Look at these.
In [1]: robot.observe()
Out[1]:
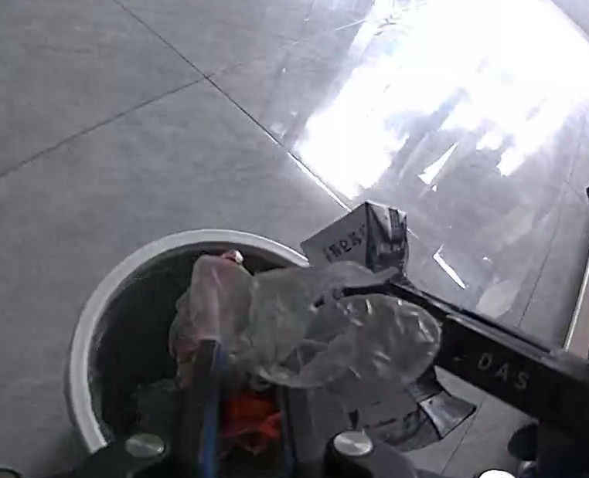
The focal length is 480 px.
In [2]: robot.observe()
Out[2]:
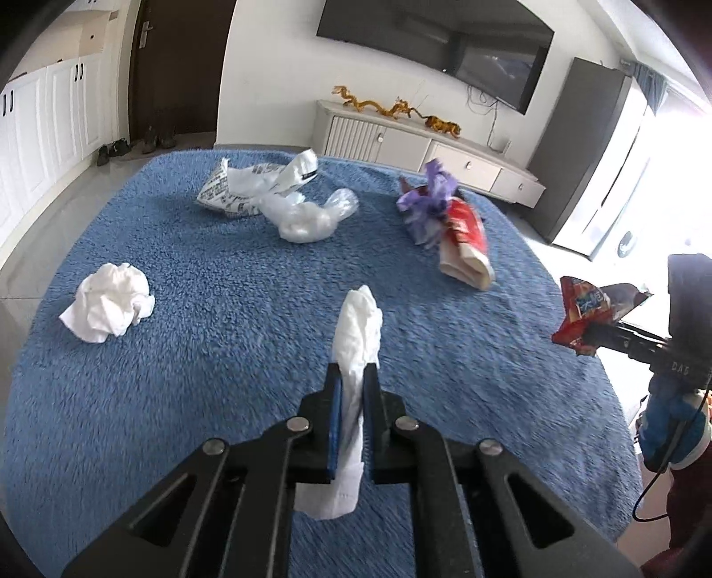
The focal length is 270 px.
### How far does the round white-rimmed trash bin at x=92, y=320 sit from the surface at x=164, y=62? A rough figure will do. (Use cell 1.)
The estimated distance from the round white-rimmed trash bin at x=92, y=320 to the surface at x=164, y=62 is 71 cm.

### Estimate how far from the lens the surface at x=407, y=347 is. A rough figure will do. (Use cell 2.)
The camera's distance to the surface at x=407, y=347 comes out to 18 cm.

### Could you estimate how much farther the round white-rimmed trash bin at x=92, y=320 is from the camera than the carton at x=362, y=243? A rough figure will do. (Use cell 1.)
The difference in camera distance, the round white-rimmed trash bin at x=92, y=320 minus the carton at x=362, y=243, is 9 cm.

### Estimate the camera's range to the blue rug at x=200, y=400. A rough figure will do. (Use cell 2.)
Measured from the camera, the blue rug at x=200, y=400 is 12 cm away.

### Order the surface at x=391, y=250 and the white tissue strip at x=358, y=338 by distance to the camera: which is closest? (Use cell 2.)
Of the surface at x=391, y=250 and the white tissue strip at x=358, y=338, the camera is closer to the white tissue strip at x=358, y=338.

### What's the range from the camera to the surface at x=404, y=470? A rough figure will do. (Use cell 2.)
The camera's distance to the surface at x=404, y=470 comes out to 6 cm.

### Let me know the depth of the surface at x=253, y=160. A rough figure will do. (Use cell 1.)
The picture puts the surface at x=253, y=160 at a depth of 84 cm.

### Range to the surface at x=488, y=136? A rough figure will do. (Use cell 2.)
The z-distance from the camera to the surface at x=488, y=136 is 160 cm.

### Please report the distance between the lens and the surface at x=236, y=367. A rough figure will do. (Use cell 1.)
The camera is separated from the surface at x=236, y=367 by 11 cm.

